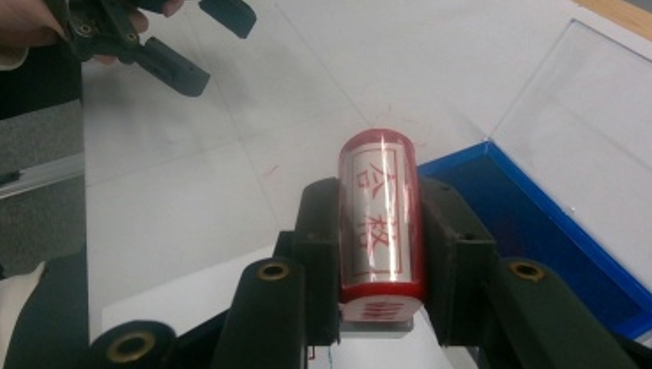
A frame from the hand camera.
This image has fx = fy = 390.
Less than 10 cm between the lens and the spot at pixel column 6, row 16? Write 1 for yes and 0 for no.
0
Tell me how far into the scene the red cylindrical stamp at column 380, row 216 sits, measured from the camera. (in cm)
Estimated at 8.3 cm.
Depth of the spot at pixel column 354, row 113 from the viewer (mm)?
Roughly 300 mm.
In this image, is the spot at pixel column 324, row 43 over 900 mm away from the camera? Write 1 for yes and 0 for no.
0
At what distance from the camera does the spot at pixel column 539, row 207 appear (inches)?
I'd say 8.4 in.
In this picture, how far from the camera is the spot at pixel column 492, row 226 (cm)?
Estimated at 20.9 cm.
